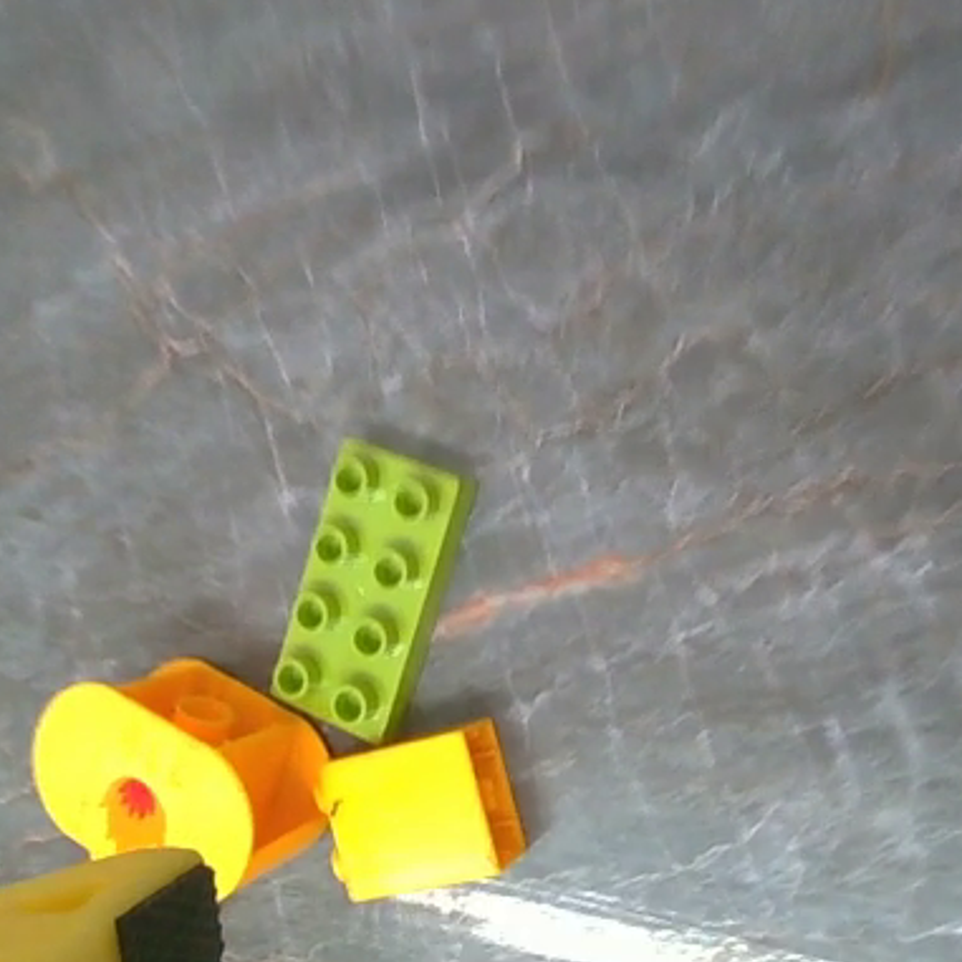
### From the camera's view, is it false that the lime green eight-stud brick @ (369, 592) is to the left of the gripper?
no

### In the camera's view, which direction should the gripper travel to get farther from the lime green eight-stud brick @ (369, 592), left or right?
right

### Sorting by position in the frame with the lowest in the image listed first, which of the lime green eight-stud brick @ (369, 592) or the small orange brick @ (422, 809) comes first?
the small orange brick

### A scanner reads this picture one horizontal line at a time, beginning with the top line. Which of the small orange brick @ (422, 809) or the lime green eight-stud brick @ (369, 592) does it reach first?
the lime green eight-stud brick

